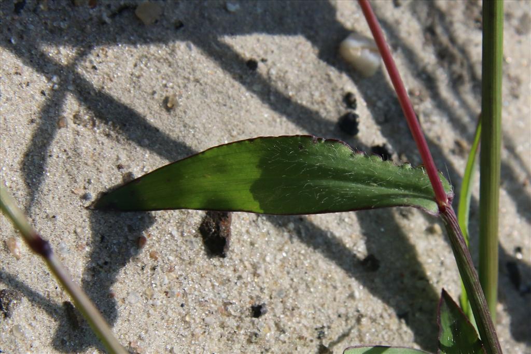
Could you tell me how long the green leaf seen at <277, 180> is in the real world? Roughly 34 mm
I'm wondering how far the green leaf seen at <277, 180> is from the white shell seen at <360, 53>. Roughly 29 mm
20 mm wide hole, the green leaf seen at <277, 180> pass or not Yes
